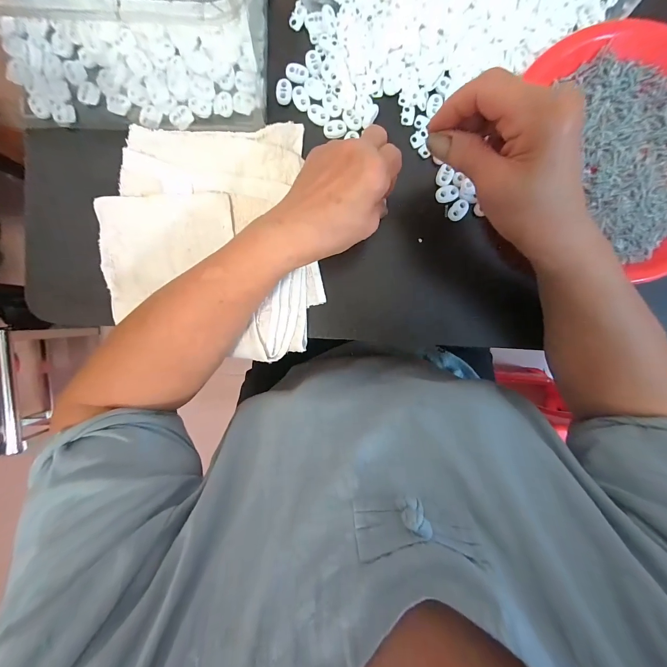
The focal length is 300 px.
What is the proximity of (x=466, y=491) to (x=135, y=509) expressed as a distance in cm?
21.2

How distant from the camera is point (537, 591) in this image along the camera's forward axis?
0.510 feet

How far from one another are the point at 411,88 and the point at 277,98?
129 millimetres

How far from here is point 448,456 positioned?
21.5 cm

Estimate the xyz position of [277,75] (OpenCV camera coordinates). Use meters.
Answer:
(-0.054, -0.250, 0.291)

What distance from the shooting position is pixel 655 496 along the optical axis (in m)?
0.19

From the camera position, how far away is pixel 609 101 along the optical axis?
0.947ft

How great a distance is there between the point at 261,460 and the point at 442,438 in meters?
0.14

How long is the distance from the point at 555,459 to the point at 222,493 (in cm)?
25.1

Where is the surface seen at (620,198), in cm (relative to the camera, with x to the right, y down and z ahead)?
(28.0, -13.2, 29.3)

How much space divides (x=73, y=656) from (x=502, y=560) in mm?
214

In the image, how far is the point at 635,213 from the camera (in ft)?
0.97

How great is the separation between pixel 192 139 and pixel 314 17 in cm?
16.5

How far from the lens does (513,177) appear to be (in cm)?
18.3

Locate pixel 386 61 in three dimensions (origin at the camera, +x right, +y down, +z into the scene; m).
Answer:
(0.049, -0.256, 0.283)

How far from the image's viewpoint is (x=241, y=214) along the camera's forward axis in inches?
11.37

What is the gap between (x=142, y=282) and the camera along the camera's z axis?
0.29 metres

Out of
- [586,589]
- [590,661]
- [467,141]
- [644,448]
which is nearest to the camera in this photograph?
[590,661]

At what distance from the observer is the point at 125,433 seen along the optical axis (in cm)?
23.1

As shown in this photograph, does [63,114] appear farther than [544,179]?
Yes

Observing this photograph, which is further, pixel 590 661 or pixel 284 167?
pixel 284 167

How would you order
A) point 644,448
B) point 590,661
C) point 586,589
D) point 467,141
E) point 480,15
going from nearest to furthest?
point 590,661 → point 586,589 → point 467,141 → point 644,448 → point 480,15

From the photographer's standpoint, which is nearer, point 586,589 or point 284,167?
point 586,589
